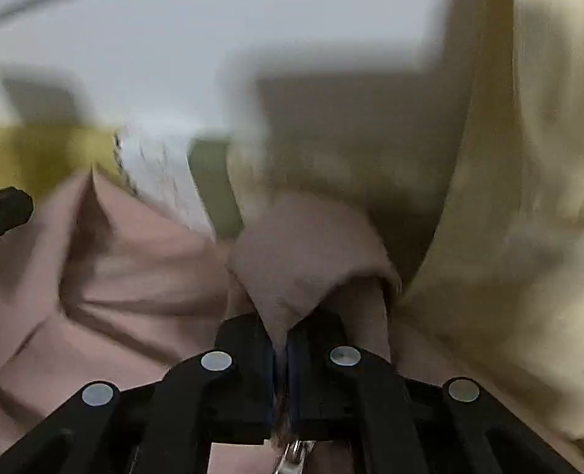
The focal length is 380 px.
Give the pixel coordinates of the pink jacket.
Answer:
[126,271]

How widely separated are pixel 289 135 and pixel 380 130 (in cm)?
4.3

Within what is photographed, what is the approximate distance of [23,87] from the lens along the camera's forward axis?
209mm

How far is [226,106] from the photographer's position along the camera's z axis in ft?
0.537

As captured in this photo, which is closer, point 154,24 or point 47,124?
point 154,24

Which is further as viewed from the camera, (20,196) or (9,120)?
(9,120)

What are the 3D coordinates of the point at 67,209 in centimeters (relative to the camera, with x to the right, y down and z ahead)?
(-12.2, -1.2, 18.4)

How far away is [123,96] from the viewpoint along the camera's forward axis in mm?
182

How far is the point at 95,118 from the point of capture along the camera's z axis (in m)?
0.209

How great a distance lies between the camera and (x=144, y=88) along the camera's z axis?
17.2cm

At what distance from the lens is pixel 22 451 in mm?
49

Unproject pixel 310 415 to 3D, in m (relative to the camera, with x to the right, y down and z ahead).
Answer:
(0.004, 0.036, 0.070)

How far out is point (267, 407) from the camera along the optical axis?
7.2 centimetres

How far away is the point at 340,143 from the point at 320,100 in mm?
22

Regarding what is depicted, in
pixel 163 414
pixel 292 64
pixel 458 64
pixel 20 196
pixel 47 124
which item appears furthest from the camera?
pixel 47 124

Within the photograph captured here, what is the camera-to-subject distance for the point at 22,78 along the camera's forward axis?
0.201m

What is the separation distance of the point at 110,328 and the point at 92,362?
0.064 feet
